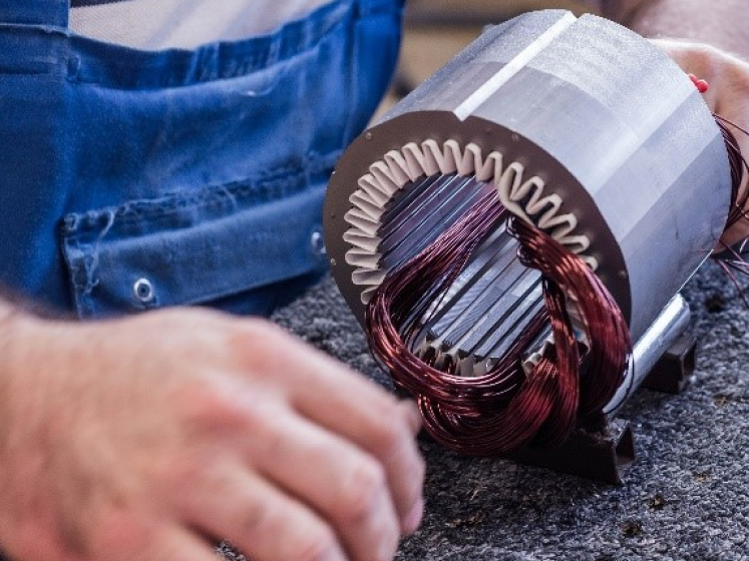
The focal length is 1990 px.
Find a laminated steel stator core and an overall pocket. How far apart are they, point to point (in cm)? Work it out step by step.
Laminated steel stator core: pixel (540, 160), depth ≈ 85.4 cm
Overall pocket: pixel (203, 246), depth ≈ 114.2 cm
Gap in the image plane ≈ 20.5 cm
Depth gap = 114.2 - 85.4 = 28.8 cm
Straight-line distance = √(gap in the image plane² + depth gap²) = √(20.5² + 28.8²) = 35.4 cm
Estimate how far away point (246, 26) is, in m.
1.164
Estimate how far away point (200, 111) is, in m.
1.115
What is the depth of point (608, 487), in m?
0.924
